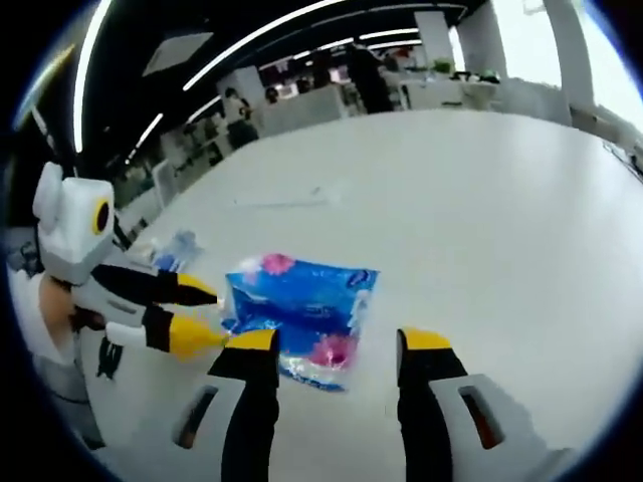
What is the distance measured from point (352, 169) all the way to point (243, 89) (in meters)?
4.755

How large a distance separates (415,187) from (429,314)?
0.610 feet

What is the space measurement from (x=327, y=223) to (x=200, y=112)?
5054mm

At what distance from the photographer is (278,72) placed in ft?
8.691

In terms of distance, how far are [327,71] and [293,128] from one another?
1870mm

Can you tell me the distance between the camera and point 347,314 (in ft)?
0.439

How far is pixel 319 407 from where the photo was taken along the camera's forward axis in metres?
0.112

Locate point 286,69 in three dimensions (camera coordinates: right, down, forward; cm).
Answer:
(-76.1, -269.9, 264.2)

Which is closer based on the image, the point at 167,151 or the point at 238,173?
the point at 238,173

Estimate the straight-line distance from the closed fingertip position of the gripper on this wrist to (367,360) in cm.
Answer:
3.7

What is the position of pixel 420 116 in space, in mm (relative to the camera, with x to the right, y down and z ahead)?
(277, -377, 564)

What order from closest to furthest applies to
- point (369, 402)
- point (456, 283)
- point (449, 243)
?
point (369, 402) < point (456, 283) < point (449, 243)

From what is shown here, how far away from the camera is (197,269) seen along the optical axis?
273 millimetres

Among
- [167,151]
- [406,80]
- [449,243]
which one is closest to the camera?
[449,243]

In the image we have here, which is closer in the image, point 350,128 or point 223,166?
point 350,128

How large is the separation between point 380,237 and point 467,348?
142 mm

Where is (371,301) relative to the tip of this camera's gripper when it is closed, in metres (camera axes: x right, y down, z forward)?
(0.020, 0.000, 0.042)

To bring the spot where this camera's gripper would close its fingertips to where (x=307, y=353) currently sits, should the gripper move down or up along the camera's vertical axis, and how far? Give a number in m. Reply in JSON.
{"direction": "down", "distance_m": 0.033}

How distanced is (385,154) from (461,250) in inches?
10.65

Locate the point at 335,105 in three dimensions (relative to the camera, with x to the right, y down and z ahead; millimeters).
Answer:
(7, -596, 854)

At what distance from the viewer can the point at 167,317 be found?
0.116 m

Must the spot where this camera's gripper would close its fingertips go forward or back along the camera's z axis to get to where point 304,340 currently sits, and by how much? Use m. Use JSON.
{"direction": "forward", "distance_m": 0.021}

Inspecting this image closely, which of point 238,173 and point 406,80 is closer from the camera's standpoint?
point 238,173

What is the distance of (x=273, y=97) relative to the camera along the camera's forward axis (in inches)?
89.93

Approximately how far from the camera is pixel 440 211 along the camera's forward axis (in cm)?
22.4

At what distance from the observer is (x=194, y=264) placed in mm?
287

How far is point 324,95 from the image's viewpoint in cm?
84.3
